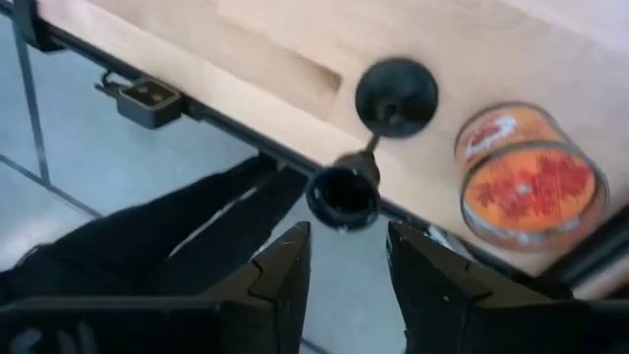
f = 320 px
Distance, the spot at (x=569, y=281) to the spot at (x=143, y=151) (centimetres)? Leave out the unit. 180.2
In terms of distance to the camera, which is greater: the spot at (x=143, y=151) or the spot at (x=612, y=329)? spot at (x=143, y=151)
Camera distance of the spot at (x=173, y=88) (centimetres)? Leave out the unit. 34.6
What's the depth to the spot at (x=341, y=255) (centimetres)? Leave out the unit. 139.2
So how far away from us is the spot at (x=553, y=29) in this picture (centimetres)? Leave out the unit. 21.6
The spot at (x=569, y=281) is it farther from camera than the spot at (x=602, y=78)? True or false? True.
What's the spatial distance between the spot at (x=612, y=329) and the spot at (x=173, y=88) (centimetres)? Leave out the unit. 38.2
